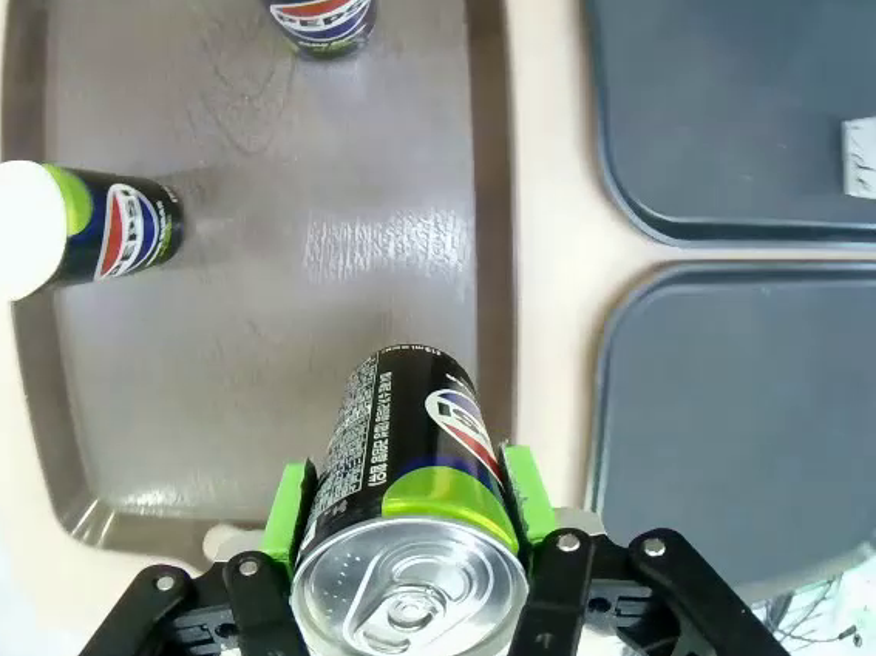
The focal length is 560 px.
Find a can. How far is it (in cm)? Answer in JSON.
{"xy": [410, 578], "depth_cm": 10.3}
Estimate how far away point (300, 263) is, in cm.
29.2
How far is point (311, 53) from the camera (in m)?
0.253
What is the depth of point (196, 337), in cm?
30.2
